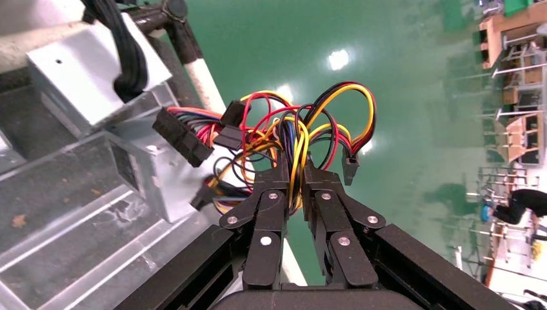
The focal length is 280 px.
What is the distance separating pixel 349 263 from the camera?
8.0cm

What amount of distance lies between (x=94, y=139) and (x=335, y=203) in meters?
0.300

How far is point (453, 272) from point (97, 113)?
22.5cm

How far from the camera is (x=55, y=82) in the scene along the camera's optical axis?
185 mm

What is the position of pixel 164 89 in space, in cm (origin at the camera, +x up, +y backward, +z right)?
(8.5, -34.6, -13.7)

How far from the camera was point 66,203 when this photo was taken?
0.957ft

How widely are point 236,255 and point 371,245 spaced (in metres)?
0.048

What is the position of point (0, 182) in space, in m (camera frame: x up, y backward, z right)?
(-0.022, -0.258, -0.253)

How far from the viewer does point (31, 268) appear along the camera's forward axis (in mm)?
273

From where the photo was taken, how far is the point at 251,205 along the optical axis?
4.41 inches

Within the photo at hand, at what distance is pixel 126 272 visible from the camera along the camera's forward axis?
13.01 inches

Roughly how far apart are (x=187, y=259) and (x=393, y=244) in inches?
2.51

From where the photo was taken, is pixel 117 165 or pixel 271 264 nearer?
pixel 271 264

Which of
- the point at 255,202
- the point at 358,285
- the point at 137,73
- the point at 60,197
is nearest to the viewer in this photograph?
the point at 358,285

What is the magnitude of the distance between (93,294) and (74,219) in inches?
3.41

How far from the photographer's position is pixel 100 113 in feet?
0.663

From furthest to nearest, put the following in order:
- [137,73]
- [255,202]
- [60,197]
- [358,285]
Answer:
[60,197]
[137,73]
[255,202]
[358,285]

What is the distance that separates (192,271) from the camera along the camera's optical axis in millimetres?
79

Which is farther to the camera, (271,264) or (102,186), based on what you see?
(102,186)

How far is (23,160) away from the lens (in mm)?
268

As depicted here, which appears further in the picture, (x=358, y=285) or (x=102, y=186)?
(x=102, y=186)

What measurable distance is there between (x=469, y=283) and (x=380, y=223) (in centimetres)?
3.0

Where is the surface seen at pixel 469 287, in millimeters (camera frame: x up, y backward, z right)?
(-34, -73, 51)
